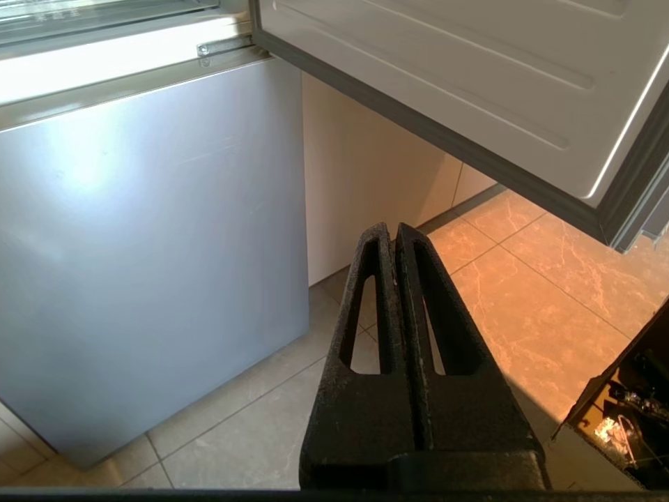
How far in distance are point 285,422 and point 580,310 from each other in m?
0.91

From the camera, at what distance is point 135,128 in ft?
2.04

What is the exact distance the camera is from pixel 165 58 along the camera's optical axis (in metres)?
0.65

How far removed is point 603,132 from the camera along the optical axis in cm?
34.2

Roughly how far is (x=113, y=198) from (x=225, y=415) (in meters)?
0.64

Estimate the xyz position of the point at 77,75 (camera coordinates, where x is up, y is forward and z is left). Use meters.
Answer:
(0.230, 0.600, 0.337)

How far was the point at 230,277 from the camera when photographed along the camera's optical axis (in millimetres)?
911

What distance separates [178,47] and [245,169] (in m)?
0.21

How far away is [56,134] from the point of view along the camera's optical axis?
1.869ft

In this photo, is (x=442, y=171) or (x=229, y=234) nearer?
(x=229, y=234)

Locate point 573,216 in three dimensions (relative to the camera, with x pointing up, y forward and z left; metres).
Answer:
(0.031, 0.395, -0.216)

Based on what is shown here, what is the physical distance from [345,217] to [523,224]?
76.0cm

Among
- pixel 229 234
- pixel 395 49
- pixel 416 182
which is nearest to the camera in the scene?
pixel 395 49

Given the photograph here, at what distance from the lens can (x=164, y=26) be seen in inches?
25.12

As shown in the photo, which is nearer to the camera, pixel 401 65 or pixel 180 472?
pixel 401 65

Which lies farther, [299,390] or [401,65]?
[299,390]

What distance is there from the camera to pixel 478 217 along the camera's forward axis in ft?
5.16

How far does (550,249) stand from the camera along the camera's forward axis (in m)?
1.47

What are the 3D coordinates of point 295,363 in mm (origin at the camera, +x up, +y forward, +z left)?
(-295, 1183, 103)

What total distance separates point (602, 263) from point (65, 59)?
1513 millimetres

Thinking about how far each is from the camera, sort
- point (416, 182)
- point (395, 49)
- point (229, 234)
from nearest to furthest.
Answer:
1. point (395, 49)
2. point (229, 234)
3. point (416, 182)

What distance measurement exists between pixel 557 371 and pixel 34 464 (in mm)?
1268

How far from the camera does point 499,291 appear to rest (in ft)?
4.43
